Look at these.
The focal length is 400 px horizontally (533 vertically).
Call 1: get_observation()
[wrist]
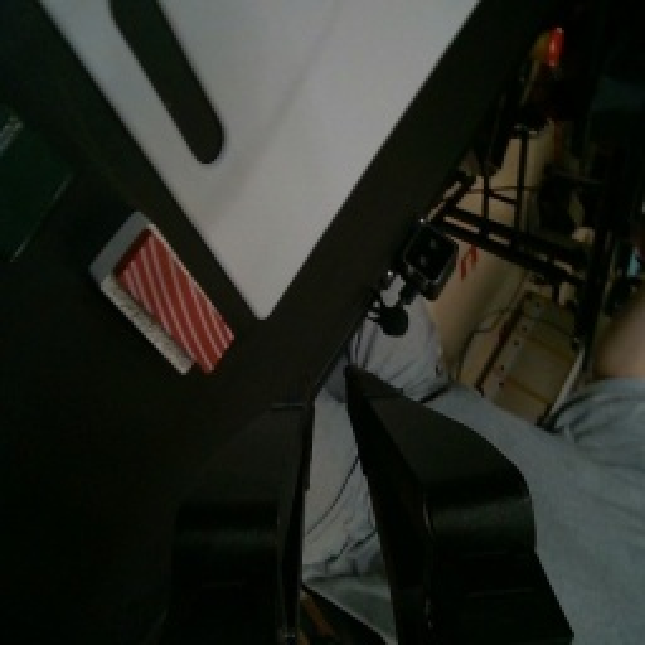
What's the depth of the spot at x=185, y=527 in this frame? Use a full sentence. Seen from the camera, the spot at x=185, y=527 lies at a depth of 2.8 inches.
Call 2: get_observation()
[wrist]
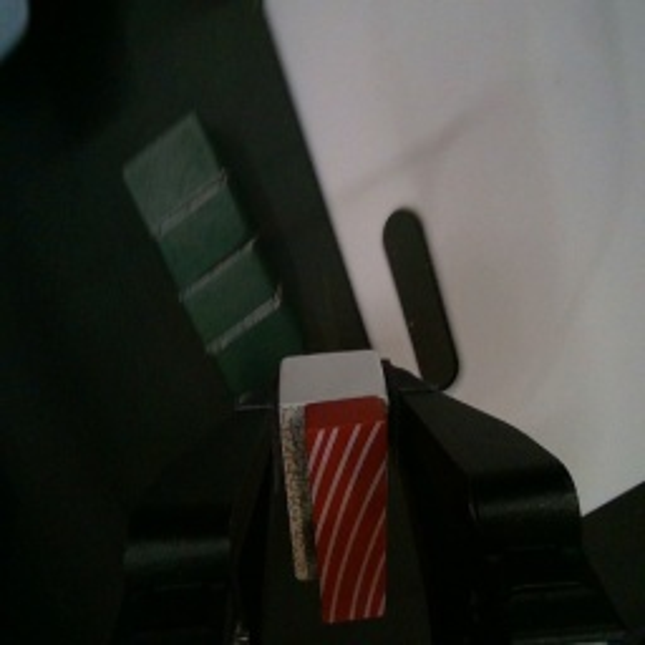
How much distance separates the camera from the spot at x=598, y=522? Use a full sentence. The camera is separated from the spot at x=598, y=522 by 9.9 inches.
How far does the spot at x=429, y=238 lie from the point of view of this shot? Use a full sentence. By my estimate, the spot at x=429, y=238 is 8.5 inches from the camera.
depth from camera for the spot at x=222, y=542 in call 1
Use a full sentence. Measured from the camera, the spot at x=222, y=542 in call 1 is 2.7 inches away.
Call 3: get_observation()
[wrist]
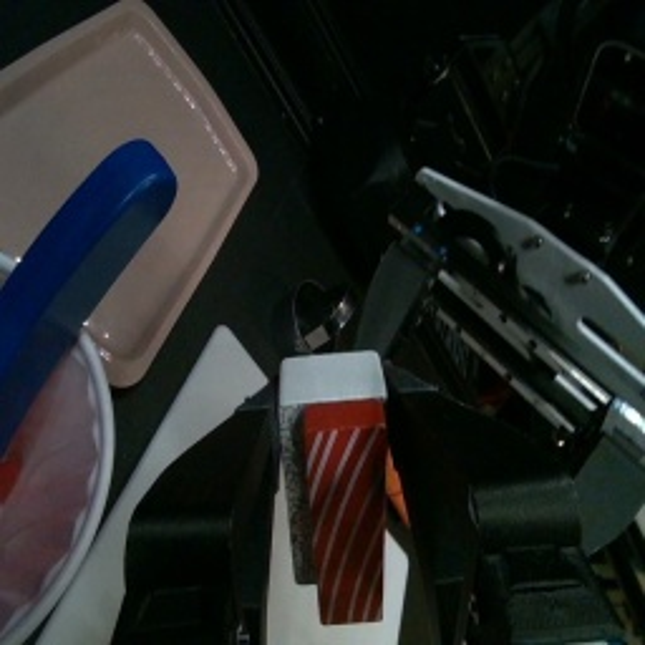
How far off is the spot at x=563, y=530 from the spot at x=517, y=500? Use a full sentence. The distance separating the spot at x=517, y=500 and the spot at x=563, y=530 is roughly 0.4 inches.
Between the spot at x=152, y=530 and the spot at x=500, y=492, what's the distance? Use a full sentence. The distance from the spot at x=152, y=530 to the spot at x=500, y=492 is 2.5 inches.
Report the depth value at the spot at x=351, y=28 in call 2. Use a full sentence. The estimated depth of the spot at x=351, y=28 in call 2 from the camera is 7.7 inches.
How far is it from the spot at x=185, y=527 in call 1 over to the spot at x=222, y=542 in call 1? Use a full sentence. The segment joining the spot at x=185, y=527 in call 1 and the spot at x=222, y=542 in call 1 has a length of 0.3 inches.
